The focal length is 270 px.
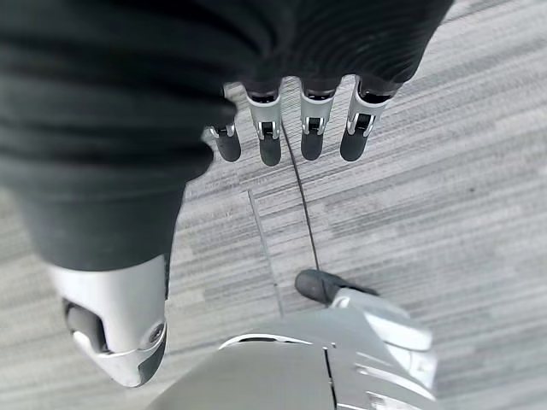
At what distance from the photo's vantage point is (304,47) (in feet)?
0.251

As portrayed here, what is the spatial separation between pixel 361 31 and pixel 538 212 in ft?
2.216

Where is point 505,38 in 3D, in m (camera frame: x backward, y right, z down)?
(-0.536, 0.502, -0.367)

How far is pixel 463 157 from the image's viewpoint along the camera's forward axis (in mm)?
546

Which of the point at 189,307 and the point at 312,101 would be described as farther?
the point at 189,307

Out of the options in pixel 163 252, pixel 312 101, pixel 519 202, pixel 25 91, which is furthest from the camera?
pixel 519 202

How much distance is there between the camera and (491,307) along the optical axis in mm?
517

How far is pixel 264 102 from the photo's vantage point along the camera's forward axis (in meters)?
0.142

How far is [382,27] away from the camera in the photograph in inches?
2.80

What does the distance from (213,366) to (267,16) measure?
148mm

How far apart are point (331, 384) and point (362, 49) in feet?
0.449

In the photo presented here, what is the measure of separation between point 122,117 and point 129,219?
0.020 m

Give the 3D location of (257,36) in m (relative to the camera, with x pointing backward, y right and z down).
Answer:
(-0.063, 0.000, -0.042)

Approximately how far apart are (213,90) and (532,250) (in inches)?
27.64

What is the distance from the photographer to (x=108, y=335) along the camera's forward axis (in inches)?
2.73

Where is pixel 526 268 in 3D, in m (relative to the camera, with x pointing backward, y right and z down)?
(-0.509, 0.511, 0.097)

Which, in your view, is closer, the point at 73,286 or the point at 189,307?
the point at 73,286

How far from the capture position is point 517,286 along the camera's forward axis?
51.0cm

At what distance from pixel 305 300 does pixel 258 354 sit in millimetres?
462

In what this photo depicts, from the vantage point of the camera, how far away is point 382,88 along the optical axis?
0.380 ft

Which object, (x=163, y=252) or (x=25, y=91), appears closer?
(x=25, y=91)

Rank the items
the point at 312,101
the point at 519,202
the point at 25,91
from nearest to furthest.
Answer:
the point at 25,91, the point at 312,101, the point at 519,202

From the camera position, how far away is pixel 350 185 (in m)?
0.585
